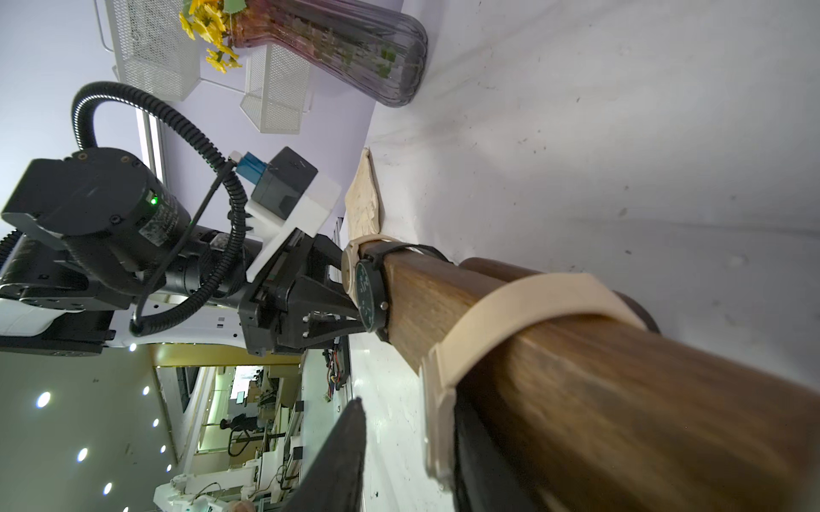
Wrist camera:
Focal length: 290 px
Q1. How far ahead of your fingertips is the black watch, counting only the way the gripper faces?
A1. 64 millimetres

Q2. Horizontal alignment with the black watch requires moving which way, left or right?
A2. left

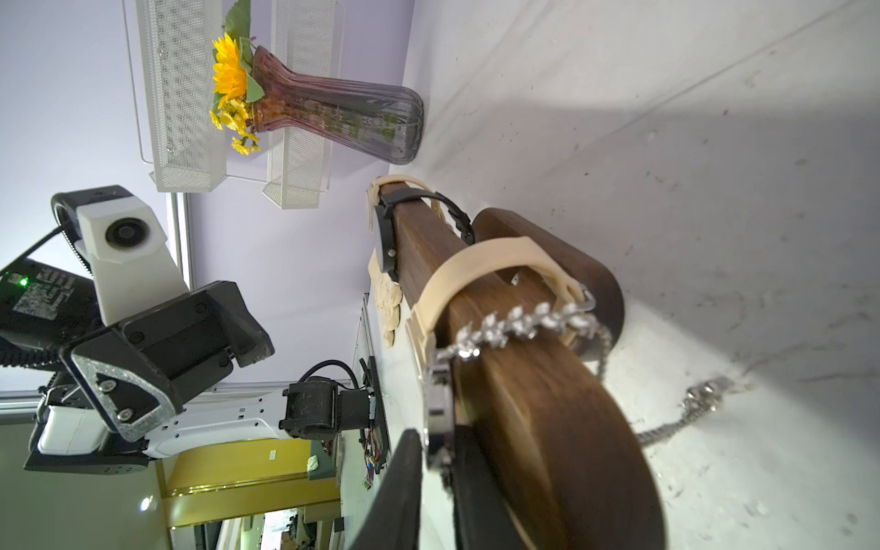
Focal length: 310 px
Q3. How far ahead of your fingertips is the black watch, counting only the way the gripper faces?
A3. 111 millimetres

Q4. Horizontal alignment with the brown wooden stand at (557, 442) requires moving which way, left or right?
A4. right

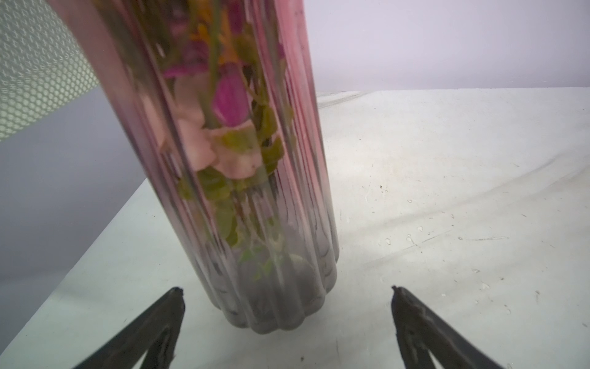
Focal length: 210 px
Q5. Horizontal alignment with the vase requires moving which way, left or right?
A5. left

